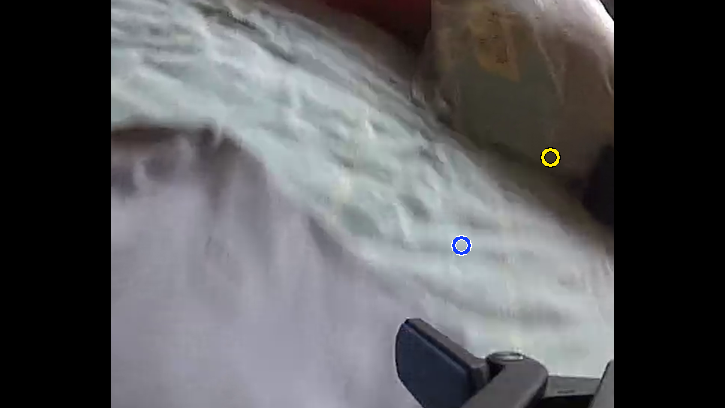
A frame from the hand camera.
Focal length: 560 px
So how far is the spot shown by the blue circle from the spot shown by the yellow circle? 11.2 inches.
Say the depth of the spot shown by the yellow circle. 26.0 inches.
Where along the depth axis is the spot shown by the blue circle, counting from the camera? 17.1 inches.
